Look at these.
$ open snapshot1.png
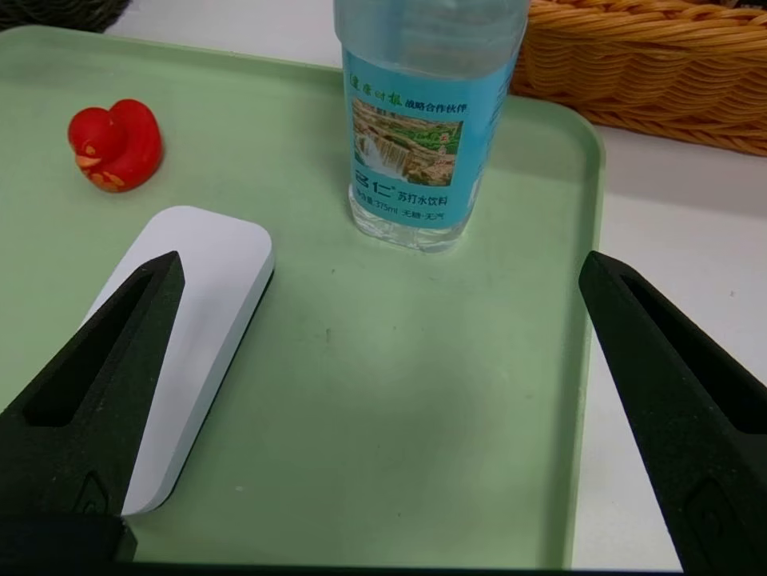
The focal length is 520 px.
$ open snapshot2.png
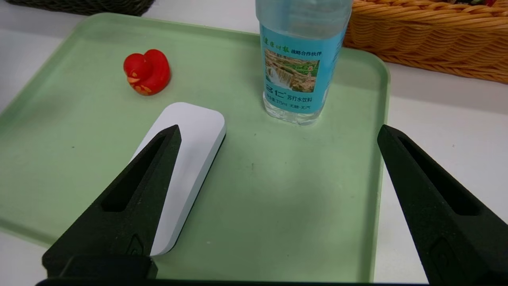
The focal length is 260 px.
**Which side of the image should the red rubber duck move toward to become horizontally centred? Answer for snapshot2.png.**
Right.

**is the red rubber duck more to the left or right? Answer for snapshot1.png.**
Left.

